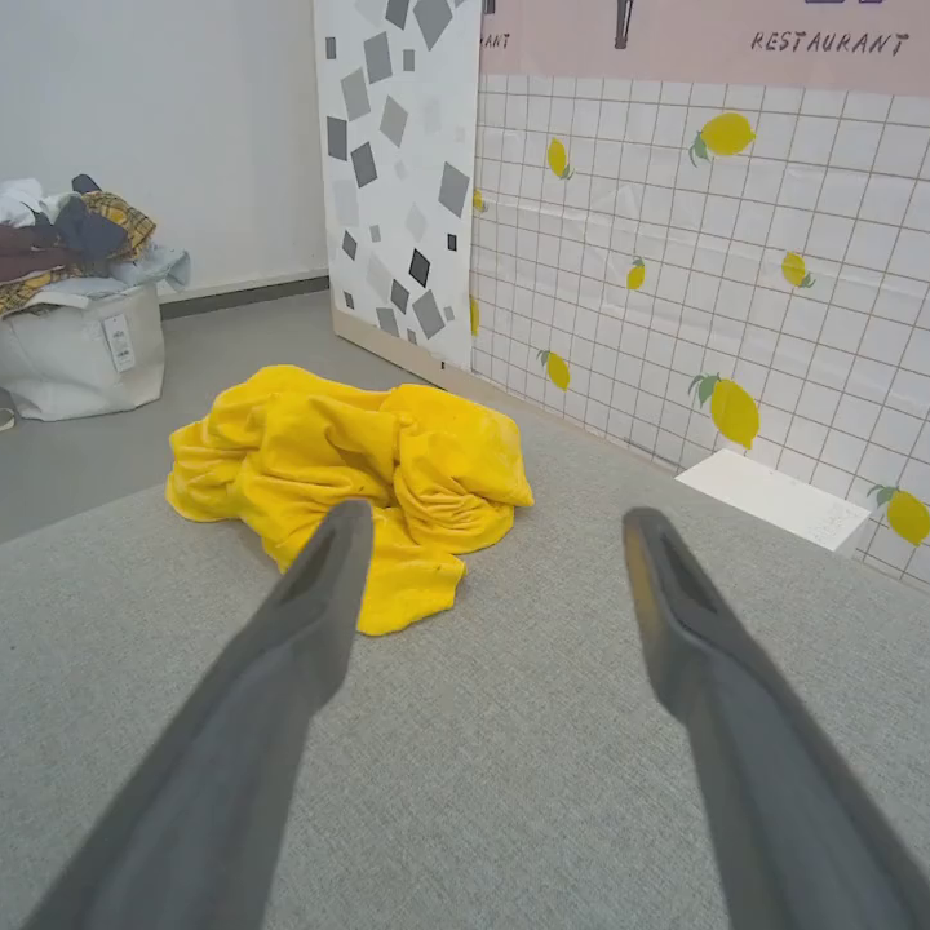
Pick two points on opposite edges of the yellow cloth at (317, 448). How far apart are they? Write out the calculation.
Physical size ≈ 17.5 cm
Edge pixels: (228, 390), (473, 550)
Size in pixels = √((473 − 228)² + (550 − 390)²) = 293 px
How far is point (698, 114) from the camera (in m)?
0.82
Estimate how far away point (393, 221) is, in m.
1.35
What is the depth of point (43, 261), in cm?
111.7
